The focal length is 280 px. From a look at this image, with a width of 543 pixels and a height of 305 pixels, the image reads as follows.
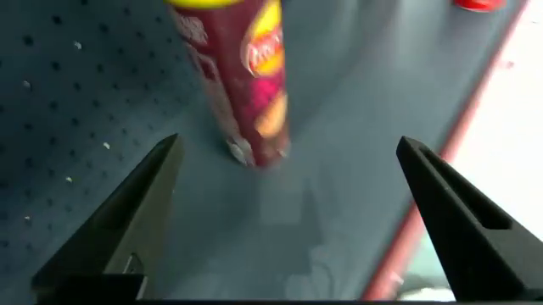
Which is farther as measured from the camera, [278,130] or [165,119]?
[165,119]

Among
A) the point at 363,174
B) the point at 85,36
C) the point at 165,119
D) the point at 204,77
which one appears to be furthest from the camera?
the point at 165,119

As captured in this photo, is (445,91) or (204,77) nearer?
(204,77)

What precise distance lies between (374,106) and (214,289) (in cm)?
27.2

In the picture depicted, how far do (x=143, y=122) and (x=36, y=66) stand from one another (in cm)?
12.6

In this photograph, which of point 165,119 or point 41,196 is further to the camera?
point 165,119

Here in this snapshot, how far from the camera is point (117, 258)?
0.072m

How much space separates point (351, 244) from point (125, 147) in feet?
0.928

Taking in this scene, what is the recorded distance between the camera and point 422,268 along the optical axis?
0.264 meters

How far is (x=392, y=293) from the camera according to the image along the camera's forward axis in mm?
254

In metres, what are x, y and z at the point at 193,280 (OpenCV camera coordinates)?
(-0.076, 0.121, 0.270)

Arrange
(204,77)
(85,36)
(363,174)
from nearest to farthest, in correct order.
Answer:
1. (204,77)
2. (85,36)
3. (363,174)

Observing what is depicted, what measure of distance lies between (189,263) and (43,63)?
0.220 m

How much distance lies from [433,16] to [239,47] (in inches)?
14.57

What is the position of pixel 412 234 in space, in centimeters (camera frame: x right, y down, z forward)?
(13.7, 7.5, 26.8)

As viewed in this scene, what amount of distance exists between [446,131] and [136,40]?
0.350 metres

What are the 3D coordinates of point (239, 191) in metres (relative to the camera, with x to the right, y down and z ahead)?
(-0.035, 0.039, 0.309)

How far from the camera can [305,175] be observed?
0.308 meters

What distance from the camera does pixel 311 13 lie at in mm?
438

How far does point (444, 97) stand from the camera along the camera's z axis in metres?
0.332

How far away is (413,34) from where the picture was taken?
39.0cm

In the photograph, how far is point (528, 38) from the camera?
37.1cm

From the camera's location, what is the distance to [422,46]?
0.377 m
